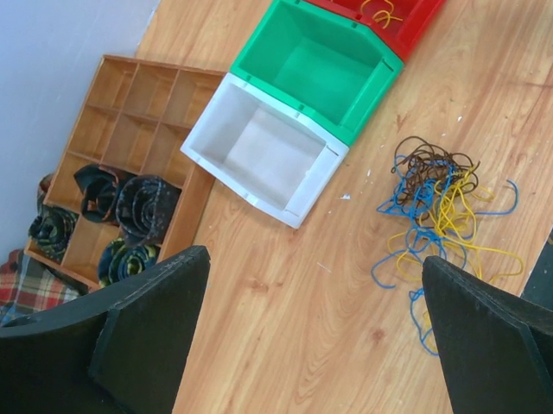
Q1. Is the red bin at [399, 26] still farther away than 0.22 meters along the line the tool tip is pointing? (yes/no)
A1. yes

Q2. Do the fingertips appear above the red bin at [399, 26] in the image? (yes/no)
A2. no

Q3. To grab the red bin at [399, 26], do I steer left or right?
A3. right

